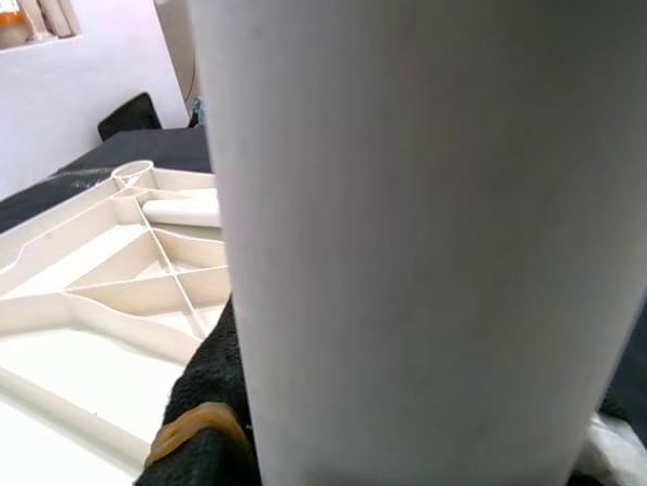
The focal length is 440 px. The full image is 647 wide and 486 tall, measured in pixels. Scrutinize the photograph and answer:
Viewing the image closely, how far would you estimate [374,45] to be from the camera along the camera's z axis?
1.48 inches

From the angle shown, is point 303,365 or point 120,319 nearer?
point 303,365

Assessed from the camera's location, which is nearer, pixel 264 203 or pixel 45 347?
pixel 264 203

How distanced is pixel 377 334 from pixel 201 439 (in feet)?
0.108

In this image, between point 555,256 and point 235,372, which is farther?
point 235,372

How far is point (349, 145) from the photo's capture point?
0.041 metres

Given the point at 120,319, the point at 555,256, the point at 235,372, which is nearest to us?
the point at 555,256

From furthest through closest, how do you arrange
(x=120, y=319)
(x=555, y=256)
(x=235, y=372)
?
1. (x=120, y=319)
2. (x=235, y=372)
3. (x=555, y=256)

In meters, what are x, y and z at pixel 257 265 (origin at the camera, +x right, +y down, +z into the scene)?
(-0.008, 0.003, 0.053)

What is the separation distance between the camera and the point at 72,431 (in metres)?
0.192

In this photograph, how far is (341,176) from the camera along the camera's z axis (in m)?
0.043

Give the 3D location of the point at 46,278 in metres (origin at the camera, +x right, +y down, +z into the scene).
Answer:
(-0.200, 0.025, 0.316)

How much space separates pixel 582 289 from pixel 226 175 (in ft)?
0.141

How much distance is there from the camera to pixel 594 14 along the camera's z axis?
3.6 cm

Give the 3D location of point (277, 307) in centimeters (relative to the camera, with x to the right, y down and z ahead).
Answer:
(-0.6, 0.8, 5.3)

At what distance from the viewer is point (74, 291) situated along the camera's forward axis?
247 mm

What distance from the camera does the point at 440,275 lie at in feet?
0.150

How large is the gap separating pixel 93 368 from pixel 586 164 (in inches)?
9.28

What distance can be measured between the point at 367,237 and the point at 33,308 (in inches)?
10.46

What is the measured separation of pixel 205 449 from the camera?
6.3 cm

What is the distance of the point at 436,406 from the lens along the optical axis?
5.4 centimetres

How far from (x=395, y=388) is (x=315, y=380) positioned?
10 millimetres

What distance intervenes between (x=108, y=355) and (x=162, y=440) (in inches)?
7.37
